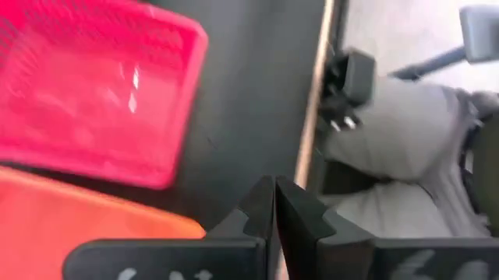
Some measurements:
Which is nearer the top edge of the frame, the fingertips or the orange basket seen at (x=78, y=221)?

the fingertips

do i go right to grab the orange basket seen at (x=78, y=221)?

no

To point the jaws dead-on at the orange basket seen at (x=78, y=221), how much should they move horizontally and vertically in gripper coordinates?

left 147 millimeters, down 70 millimeters

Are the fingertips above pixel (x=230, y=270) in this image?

yes

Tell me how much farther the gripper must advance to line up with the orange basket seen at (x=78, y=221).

66 millimeters

